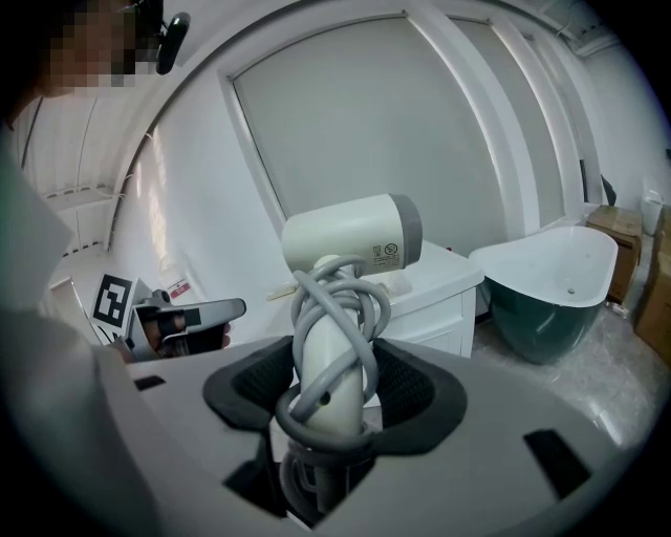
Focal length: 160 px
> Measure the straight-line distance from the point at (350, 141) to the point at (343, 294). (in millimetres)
I'd say 1085 mm.
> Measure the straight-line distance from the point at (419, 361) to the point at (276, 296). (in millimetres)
I'd say 982 mm.
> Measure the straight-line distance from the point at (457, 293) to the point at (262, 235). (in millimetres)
I'd say 1028 mm.
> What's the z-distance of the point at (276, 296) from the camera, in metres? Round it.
About 0.95 m from the camera.
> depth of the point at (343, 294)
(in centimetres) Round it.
Maybe 10 cm.
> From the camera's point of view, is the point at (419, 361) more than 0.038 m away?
yes
